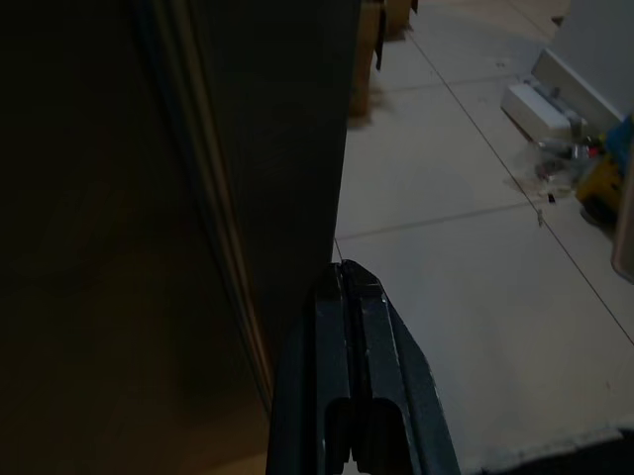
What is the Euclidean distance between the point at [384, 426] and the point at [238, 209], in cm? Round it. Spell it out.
Seven centimetres

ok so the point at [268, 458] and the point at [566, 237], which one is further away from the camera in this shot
The point at [566, 237]

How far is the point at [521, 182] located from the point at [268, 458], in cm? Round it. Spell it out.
One hundred twenty-two centimetres

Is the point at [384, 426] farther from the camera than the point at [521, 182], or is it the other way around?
The point at [521, 182]

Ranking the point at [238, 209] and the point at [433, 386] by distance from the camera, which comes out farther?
The point at [238, 209]

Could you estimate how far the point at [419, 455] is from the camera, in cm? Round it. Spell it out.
Six centimetres

